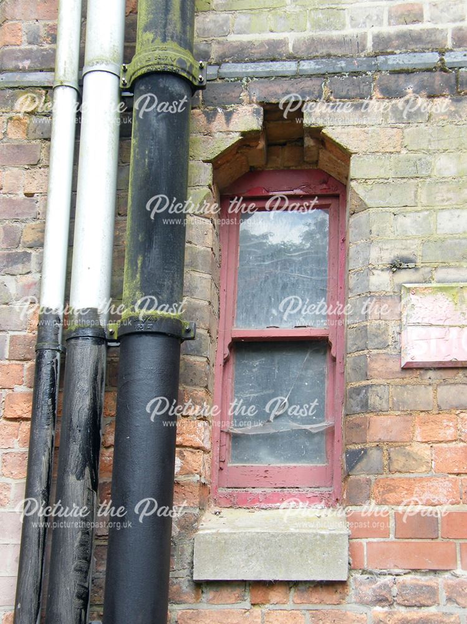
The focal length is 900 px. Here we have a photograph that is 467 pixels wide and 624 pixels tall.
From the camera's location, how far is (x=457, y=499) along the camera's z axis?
3680 mm

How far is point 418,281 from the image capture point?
3971mm

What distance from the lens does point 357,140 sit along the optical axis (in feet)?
13.8

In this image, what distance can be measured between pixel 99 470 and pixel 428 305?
5.19ft

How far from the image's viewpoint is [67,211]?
414cm

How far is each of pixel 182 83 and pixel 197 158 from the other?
36cm

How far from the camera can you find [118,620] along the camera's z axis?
3389 millimetres

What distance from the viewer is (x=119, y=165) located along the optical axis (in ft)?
14.1

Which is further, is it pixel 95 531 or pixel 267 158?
pixel 267 158

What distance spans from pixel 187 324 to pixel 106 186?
778 millimetres

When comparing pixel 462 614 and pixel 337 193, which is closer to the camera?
pixel 462 614

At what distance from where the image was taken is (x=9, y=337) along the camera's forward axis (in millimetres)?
4090

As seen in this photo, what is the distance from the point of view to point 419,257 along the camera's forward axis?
4004 millimetres

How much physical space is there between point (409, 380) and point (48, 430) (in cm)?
155

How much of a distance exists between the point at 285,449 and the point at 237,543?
564 mm

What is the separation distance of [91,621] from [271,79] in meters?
2.58

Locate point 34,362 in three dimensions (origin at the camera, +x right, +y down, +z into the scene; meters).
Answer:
(-0.89, 0.22, 4.03)

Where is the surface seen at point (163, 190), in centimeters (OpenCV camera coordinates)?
(-30, -52, 390)

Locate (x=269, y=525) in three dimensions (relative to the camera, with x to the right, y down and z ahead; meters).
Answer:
(0.15, 0.90, 3.82)

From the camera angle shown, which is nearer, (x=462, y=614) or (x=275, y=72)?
(x=462, y=614)

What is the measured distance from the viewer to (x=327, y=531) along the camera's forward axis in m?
3.68
